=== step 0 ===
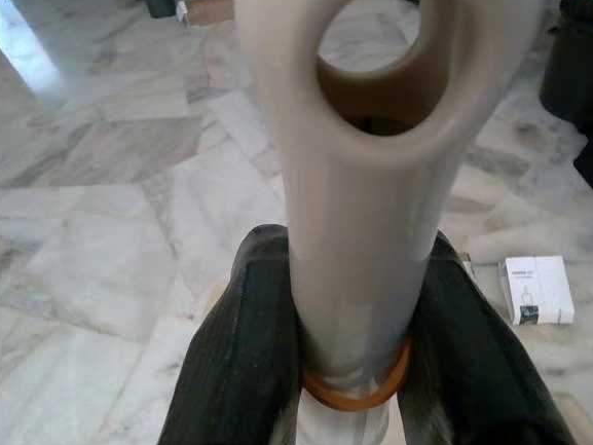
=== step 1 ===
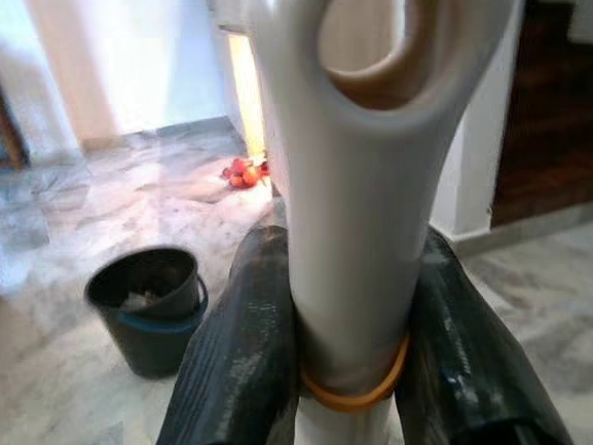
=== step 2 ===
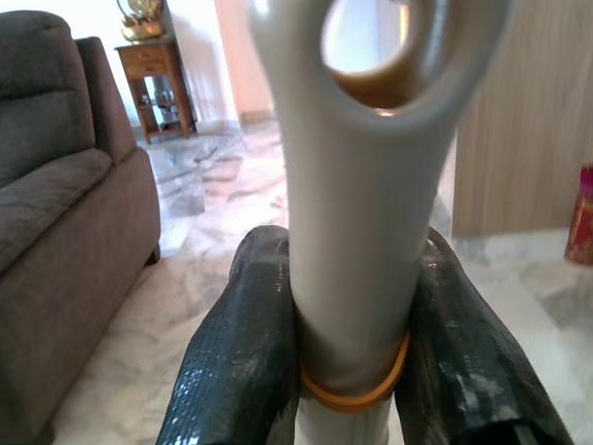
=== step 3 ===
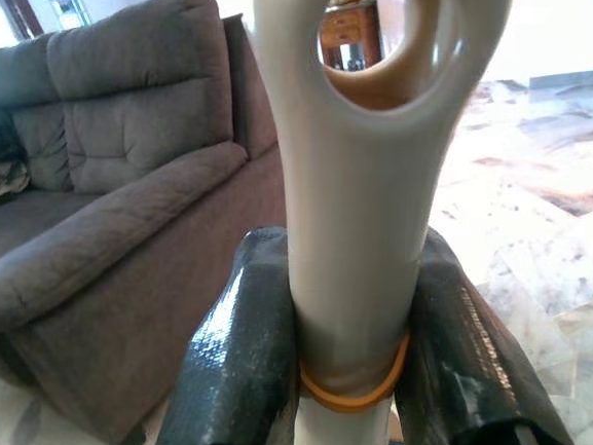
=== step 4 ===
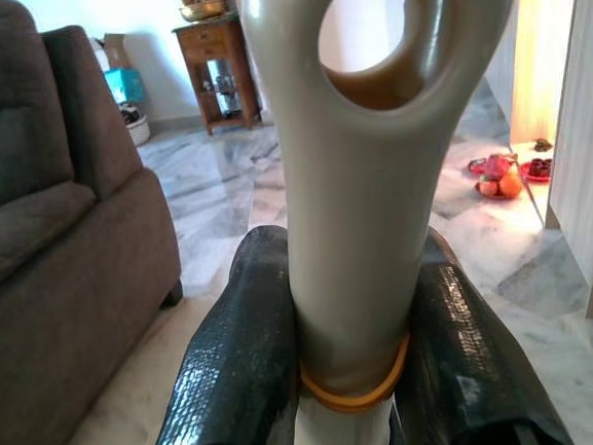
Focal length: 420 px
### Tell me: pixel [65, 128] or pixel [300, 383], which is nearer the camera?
Pixel [300, 383].

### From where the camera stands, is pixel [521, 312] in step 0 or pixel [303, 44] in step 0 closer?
Pixel [303, 44] in step 0 is nearer.

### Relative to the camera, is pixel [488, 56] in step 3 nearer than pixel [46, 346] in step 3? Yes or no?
yes

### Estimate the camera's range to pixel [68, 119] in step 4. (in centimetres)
Estimated at 97.1 cm.

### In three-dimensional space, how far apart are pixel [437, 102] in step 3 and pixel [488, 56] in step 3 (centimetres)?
approx 1.2 cm

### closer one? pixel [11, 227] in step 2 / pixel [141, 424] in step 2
Pretty sure it's pixel [11, 227] in step 2.

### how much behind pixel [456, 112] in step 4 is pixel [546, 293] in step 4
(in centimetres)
Estimated 101.1 cm.

